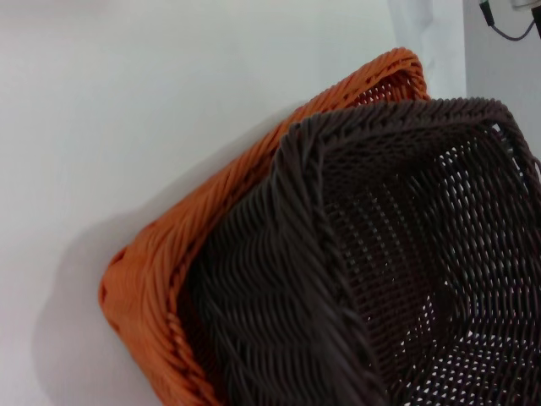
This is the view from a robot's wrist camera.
- Where in the image do you see any brown basket, and how far from the camera (in mm)?
= 406,255, 441 millimetres
- Distance of pixel 77,160 relative to pixel 319,111 (mm)?
= 138
- Is pixel 404,203 further back in the scene than pixel 46,255?
= yes
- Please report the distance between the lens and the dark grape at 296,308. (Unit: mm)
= no dark grape in view
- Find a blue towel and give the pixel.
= not found
- Tell me: the orange basket at 212,220 or pixel 410,45, which is nearer the camera?
= orange basket at 212,220
